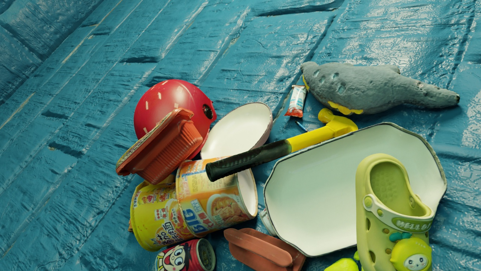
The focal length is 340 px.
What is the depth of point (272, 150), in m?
0.595
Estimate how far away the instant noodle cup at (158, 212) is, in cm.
68.8
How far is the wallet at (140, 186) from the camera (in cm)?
81.3
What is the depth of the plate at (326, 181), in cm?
53.6
